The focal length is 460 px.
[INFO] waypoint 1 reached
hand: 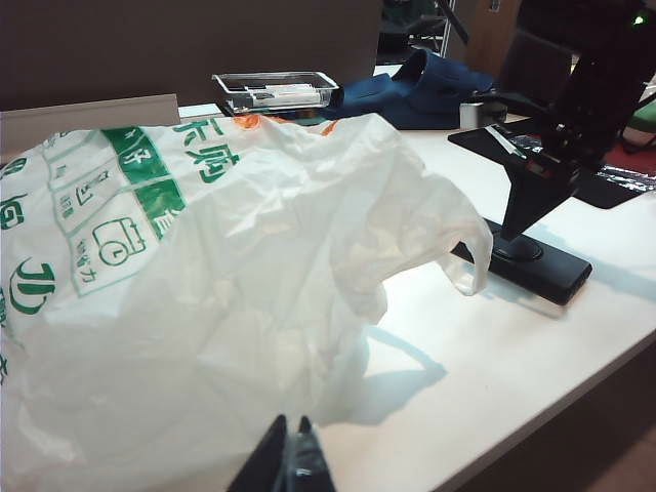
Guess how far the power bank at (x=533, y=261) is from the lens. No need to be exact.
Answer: 459mm
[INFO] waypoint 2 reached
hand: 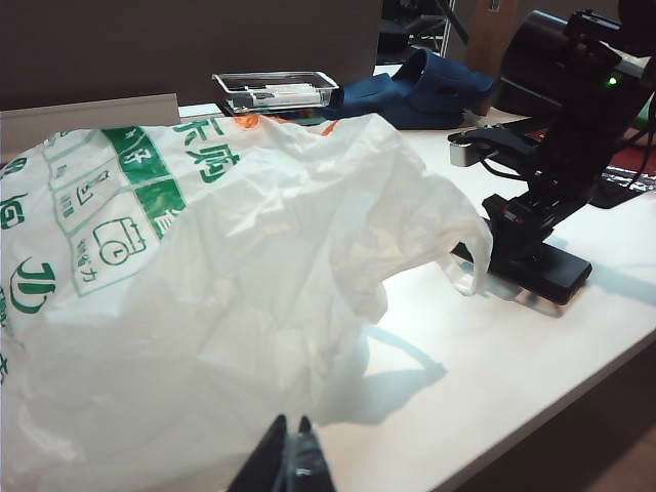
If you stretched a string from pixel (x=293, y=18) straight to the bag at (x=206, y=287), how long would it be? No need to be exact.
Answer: 710mm
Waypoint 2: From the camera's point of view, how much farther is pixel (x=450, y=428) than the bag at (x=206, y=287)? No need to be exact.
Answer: 91mm
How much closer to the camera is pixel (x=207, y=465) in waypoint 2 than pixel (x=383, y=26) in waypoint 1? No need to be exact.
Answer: 1073mm
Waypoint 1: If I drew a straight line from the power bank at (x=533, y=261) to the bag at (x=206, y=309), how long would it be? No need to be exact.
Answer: 350mm
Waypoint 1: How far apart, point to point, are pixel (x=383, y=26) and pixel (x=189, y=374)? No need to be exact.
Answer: 1303mm
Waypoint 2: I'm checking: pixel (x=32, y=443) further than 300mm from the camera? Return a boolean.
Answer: false
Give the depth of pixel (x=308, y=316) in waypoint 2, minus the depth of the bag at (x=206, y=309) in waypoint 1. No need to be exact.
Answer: 63mm
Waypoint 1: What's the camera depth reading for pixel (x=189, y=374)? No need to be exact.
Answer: 210mm
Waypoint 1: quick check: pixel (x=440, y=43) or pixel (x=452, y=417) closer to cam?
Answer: pixel (x=452, y=417)
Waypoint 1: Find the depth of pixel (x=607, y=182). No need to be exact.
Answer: 672mm
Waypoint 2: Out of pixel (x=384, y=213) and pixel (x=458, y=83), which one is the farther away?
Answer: pixel (x=458, y=83)
